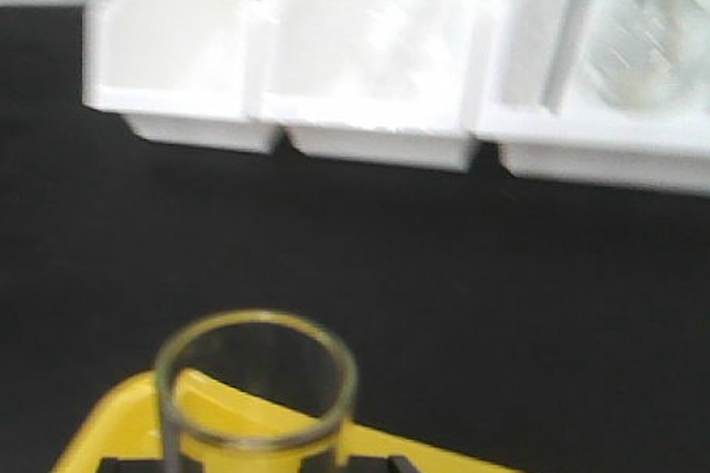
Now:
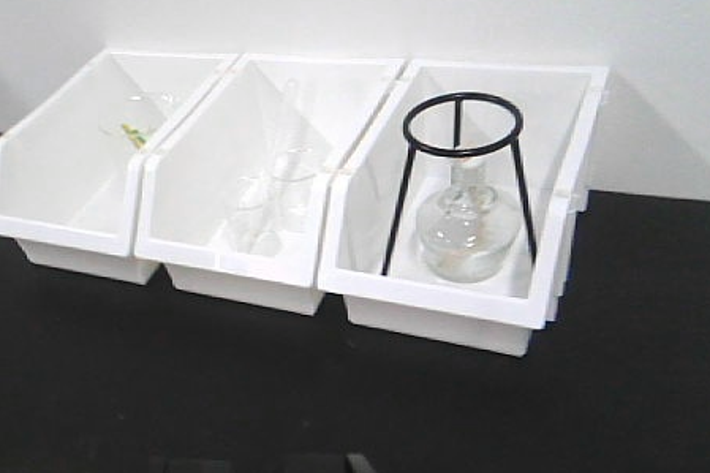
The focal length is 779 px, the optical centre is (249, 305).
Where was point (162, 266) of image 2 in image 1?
[283, 130]
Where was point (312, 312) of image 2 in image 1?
[462, 168]
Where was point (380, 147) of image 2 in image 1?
out of view
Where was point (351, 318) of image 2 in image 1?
[514, 170]
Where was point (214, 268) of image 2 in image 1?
[345, 122]
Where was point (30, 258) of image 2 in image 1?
[141, 134]
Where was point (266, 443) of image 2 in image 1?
[417, 316]
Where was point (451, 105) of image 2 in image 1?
out of view
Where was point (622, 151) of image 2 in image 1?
out of view
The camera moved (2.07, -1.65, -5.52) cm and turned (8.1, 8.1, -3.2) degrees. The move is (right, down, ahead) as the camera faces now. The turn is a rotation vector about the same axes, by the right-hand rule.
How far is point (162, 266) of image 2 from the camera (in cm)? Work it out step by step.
Match in image 1: (283, 130)
Lens distortion: small
Without the rotation = (283, 130) rotated by (-8.1, -8.1, 3.2) degrees = (179, 242)
Shift in y = 242 - 266 = -24 px
Pixels from centre = 242 - 305 = -63 px
Depth = (focal length × move down - pixels from centre × move ahead) / shift = (779 × (-1.65) - (-63) × (-5.52)) / (-24) = (-1285.35 - 347.76) / (-24) = -1633.11 / (-24) = 68.0 cm
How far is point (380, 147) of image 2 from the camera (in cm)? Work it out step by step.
Match in image 1: out of view, so can't triangulate
Estimated depth ≈ 58.1 cm
